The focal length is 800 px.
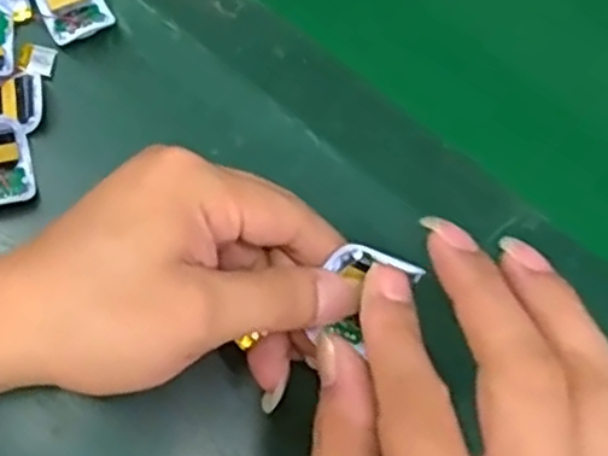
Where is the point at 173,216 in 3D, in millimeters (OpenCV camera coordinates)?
(-43, -4, 258)

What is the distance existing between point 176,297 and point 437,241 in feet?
0.293

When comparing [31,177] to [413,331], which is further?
[31,177]

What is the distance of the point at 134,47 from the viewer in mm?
369

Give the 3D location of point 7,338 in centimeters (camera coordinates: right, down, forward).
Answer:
(-9.4, 3.6, 24.4)

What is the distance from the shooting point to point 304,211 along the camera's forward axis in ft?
0.956

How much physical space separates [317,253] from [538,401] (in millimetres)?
83

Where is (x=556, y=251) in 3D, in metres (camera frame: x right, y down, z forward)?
(0.105, 0.008, 0.395)

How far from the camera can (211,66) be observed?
1.225ft

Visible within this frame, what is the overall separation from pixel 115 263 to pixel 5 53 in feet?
0.534

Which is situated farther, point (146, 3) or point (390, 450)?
point (146, 3)

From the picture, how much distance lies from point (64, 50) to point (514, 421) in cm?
24.2

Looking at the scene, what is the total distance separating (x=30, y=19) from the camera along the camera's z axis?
1.185ft

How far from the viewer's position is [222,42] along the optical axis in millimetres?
378

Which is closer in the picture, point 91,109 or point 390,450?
point 390,450

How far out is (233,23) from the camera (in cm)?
38.3

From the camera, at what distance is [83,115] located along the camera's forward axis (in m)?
0.362

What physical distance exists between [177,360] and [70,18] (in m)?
0.188

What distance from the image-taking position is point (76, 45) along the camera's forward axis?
36.4 cm

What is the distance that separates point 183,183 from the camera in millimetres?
265
